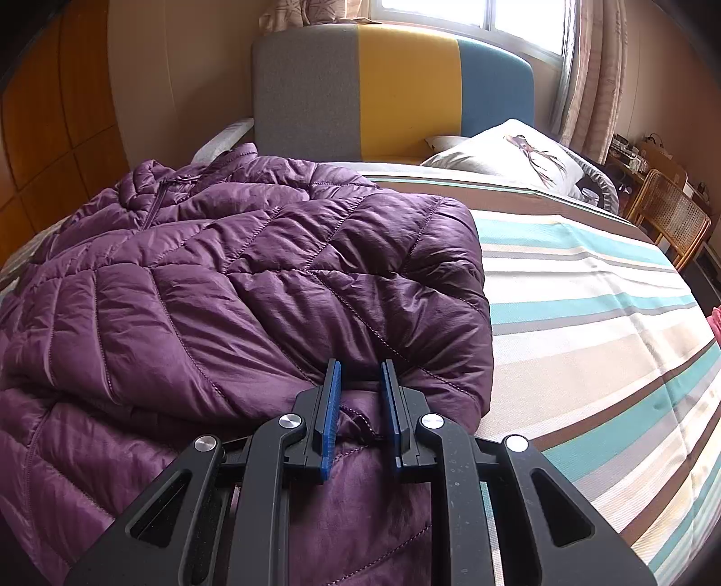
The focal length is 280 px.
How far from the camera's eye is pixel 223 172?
0.751 feet

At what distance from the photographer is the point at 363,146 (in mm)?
843

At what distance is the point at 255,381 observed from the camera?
106mm

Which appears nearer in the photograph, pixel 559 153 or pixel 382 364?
pixel 382 364

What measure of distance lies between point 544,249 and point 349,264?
0.640ft

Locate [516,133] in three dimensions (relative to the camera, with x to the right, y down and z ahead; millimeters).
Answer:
(444, -482, 603)

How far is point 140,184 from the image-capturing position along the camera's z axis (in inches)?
8.15

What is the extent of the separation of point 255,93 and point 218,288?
92.3cm

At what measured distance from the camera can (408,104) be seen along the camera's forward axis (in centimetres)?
76.4

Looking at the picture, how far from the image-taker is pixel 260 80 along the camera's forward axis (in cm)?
65.6

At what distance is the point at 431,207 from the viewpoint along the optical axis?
17.2 cm

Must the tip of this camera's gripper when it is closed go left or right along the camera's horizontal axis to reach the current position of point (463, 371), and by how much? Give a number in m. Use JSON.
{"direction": "right", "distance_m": 0.042}

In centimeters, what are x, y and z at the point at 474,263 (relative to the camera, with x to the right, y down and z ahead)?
(6.1, -2.0, 14.1)

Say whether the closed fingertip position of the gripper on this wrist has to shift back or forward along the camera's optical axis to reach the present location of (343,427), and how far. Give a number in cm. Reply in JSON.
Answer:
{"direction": "back", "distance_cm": 3.0}

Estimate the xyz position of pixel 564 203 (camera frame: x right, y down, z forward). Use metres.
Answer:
(0.285, -0.137, 0.297)

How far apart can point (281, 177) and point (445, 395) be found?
0.220 m

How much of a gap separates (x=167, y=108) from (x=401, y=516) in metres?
1.573

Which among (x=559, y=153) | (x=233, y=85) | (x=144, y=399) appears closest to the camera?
(x=144, y=399)

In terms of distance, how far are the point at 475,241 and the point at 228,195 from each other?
0.642 feet

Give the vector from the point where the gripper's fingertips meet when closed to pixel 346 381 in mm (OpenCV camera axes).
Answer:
(-8, 0, -8)

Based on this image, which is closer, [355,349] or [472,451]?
[472,451]

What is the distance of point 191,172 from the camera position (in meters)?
0.243

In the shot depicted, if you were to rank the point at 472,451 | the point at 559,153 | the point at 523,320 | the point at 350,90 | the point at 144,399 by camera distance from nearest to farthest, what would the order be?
the point at 472,451 → the point at 144,399 → the point at 523,320 → the point at 559,153 → the point at 350,90

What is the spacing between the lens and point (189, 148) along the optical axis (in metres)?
1.014

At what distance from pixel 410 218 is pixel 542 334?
114mm

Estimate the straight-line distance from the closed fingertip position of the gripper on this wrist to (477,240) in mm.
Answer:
110

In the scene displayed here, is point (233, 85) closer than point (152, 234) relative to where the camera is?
No
